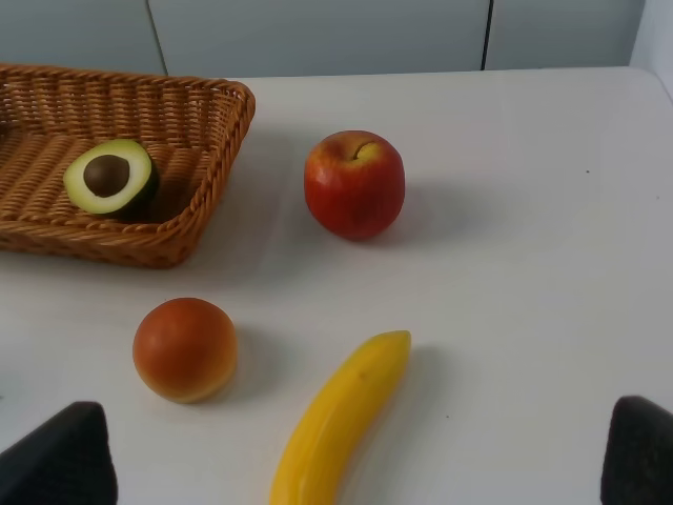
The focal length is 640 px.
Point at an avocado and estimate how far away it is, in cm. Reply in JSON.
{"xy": [110, 181], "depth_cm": 50.0}
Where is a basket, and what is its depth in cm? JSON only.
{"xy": [190, 121], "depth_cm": 58.0}
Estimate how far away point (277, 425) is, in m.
0.414
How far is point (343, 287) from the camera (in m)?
0.486
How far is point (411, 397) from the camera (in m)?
0.423
